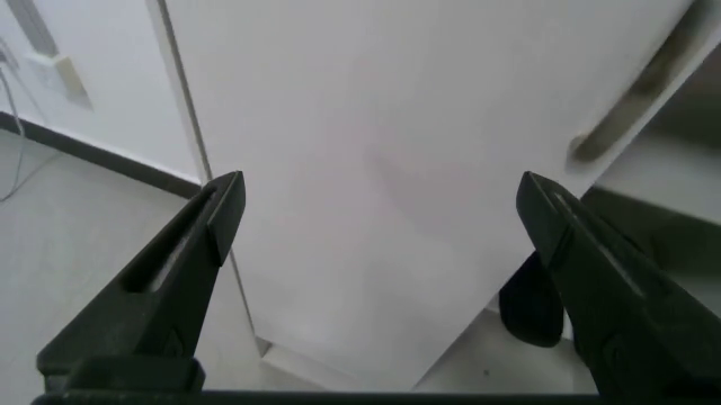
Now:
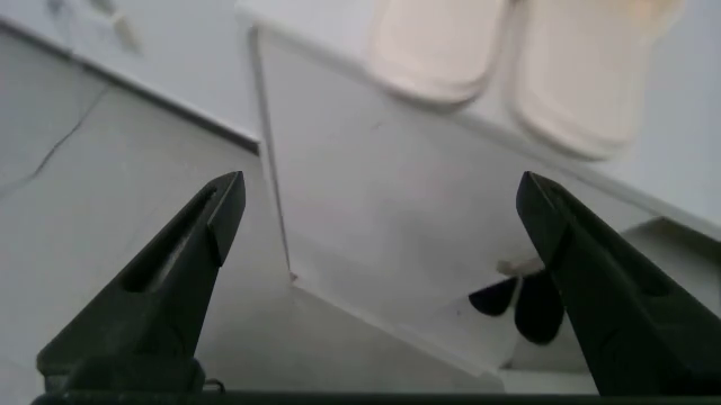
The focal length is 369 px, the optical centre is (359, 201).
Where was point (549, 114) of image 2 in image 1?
out of view
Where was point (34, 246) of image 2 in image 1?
out of view
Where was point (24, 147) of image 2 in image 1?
out of view
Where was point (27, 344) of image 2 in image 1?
out of view
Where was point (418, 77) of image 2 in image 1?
out of view
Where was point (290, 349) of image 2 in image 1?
out of view
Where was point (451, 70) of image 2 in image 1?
out of view
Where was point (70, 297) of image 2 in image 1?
out of view
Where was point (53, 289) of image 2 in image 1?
out of view
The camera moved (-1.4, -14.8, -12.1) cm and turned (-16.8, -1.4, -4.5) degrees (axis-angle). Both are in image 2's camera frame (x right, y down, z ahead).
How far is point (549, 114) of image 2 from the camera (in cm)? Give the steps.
Match in image 1: out of view, so can't triangulate
Depth by eye ≈ 19.3 cm
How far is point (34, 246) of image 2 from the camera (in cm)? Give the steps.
Match in image 1: out of view, so can't triangulate
Depth by eye ≈ 80.6 cm
